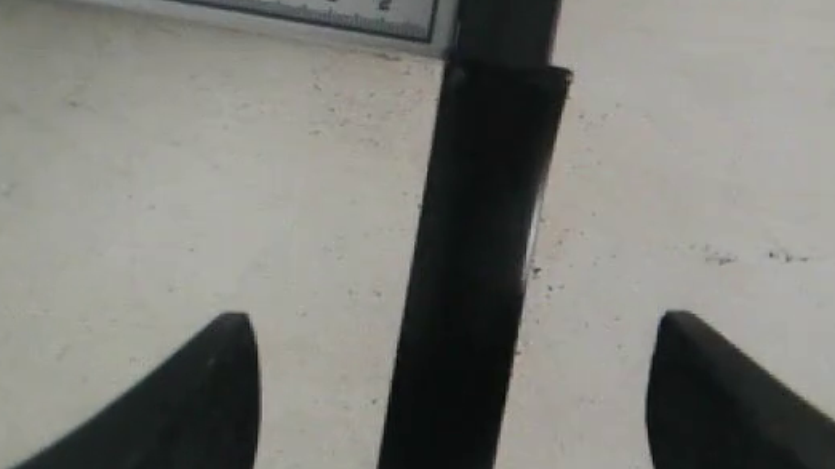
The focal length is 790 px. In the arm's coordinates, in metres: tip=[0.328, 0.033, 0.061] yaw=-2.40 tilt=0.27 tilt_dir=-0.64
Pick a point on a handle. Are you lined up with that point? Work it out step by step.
Handle: at (471, 336)
Where the gripper would land: (455, 364)
Offset right in the image: about 0.002 m
Offset up in the image: about 0.010 m
Image right, in the arm's axes = (cos(yaw), sin(yaw)) = (cos(-2.40), sin(-2.40)) = (-0.737, -0.675)
Image up, in the arm's axes = (-sin(yaw), cos(yaw)) = (0.675, -0.737)
Move = offset right * image right + offset up * image up = 0.002 * (-0.737, -0.675) + 0.010 * (0.675, -0.737) = (0.005, -0.009) m
Goal = tip + move = (0.328, 0.033) + (0.005, -0.009) = (0.333, 0.024) m
Distance to move = sqrt(0.005^2 + (-0.009)^2) = 0.010 m
Lined up (within 0.02 m)? 0.010 < 0.02, so yes
